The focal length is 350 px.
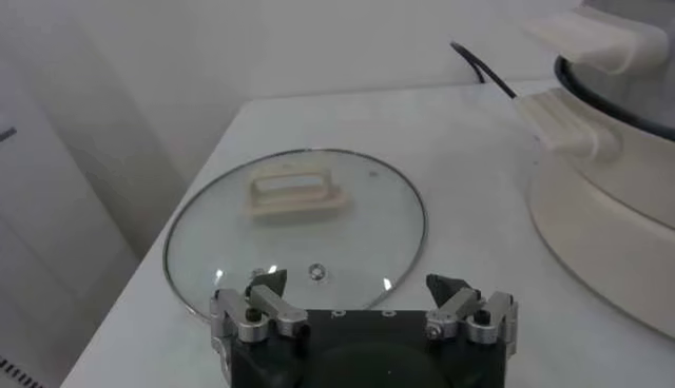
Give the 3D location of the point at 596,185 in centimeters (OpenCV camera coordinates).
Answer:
(19.0, -0.8, 25.3)

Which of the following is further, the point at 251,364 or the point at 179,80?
the point at 179,80

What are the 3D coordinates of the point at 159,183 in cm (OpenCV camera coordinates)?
(-41.7, -2.7, 80.1)

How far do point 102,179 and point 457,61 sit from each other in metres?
0.803

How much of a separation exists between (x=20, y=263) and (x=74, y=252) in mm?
84

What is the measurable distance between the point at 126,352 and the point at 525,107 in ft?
1.243

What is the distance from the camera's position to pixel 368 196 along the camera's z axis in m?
0.399

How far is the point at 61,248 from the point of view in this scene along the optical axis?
0.557 meters

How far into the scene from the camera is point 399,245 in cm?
33.8

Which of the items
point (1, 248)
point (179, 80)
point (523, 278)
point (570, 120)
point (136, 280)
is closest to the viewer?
point (570, 120)

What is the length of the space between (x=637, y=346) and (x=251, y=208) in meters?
0.339

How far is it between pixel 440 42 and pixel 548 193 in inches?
15.15

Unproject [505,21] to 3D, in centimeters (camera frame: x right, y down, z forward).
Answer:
(27.9, -29.1, 57.6)

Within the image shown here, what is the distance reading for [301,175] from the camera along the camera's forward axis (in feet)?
1.134

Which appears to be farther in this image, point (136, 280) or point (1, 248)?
point (1, 248)

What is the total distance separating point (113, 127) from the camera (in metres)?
0.703

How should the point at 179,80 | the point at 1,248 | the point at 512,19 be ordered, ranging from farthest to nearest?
the point at 179,80 → the point at 512,19 → the point at 1,248

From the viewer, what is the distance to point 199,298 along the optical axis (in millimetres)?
307

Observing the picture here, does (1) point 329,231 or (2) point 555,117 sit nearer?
(2) point 555,117

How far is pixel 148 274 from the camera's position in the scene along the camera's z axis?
0.343 m

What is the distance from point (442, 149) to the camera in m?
0.475

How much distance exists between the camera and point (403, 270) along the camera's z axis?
1.031 ft

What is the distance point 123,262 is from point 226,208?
0.430 m
